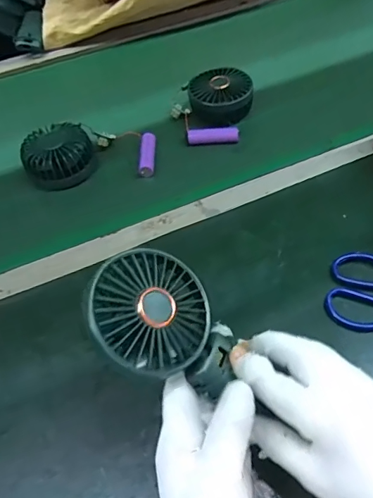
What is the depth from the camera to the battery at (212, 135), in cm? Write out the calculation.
Edge pixels: (186, 137), (239, 134)
Actual size across the view ≈ 6.9 cm
Size in pixels = √((239 − 186)² + (137 − 134)²) = 53 px
Focal length ≈ 450 px
Depth = focal length × actual size / size in pixels = 450 × 6.9 / 53 = 58.6 cm
